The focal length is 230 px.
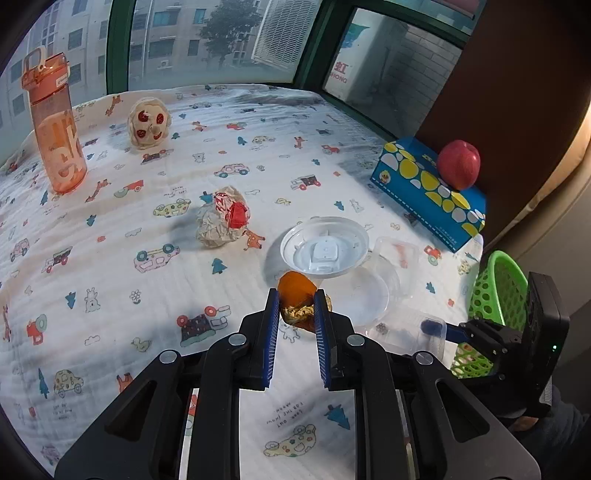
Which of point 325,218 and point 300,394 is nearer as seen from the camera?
point 300,394

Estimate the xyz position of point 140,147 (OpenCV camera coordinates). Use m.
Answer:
(-0.264, -0.154, 0.295)

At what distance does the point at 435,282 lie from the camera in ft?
0.94

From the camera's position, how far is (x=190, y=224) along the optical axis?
0.24 m

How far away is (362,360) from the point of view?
6.9 cm

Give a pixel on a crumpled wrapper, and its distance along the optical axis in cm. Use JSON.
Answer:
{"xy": [222, 218], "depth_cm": 20.2}

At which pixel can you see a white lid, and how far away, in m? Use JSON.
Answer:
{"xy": [325, 246], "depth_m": 0.250}

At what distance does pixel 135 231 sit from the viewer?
0.705 ft

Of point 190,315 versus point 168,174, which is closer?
point 190,315

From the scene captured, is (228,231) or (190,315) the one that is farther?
(228,231)

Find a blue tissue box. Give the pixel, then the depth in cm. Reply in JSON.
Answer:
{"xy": [429, 188], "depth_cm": 32.5}

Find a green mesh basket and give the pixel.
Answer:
[495,295]

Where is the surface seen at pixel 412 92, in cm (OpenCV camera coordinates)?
(59.1, -75.5, 88.7)

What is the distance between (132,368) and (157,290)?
0.08 metres

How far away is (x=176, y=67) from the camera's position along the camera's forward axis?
1.265 feet

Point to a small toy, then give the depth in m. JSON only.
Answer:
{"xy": [148, 124], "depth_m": 0.265}

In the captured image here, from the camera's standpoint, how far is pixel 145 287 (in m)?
0.18

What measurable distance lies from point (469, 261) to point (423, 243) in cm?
12.0

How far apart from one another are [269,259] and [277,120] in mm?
373

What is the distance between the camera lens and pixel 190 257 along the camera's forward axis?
22.0 centimetres

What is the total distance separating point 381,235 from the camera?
0.32 metres

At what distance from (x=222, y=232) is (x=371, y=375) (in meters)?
0.18

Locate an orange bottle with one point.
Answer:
(55,126)
